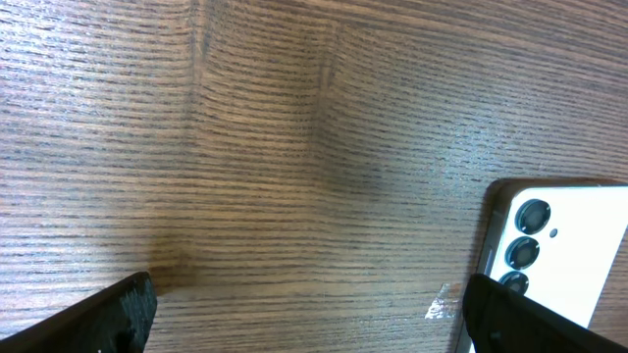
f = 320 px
| gripper tip distance to the phone at pixel (x=559, y=224) | 4 inches |
